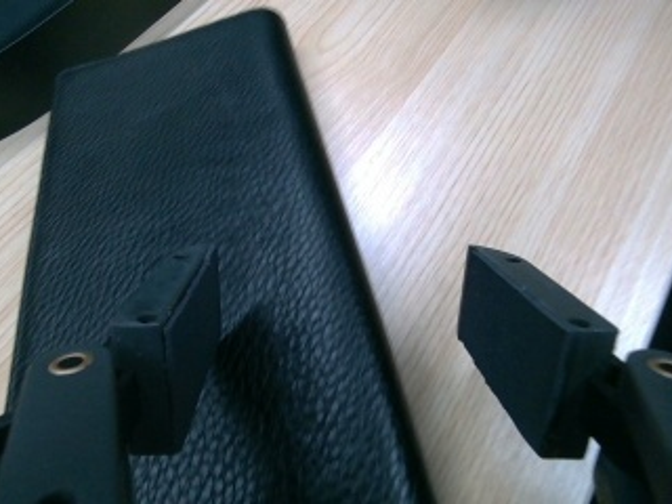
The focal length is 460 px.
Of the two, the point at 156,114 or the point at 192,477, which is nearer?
the point at 192,477

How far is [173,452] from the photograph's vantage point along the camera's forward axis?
70 mm

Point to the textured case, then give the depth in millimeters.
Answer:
(190, 179), 139 millimeters

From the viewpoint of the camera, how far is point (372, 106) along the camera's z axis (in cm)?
16.9

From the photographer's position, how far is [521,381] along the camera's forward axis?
0.079 meters

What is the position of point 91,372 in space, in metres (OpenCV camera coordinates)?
(-0.034, 0.017, 0.060)

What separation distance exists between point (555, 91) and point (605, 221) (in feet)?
0.176

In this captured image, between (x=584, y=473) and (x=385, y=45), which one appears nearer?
(x=584, y=473)

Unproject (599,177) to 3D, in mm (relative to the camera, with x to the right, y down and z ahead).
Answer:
(78, -22, 142)

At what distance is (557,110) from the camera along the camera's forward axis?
0.157 meters

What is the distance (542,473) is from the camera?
105 millimetres

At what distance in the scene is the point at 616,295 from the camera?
0.123 m

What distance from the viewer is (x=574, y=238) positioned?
13.2 centimetres

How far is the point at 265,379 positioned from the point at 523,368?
2.17 inches

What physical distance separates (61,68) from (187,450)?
18.3cm

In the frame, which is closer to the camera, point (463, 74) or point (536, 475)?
point (536, 475)

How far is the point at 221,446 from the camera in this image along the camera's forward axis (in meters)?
0.094

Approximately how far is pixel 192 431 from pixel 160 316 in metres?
0.031
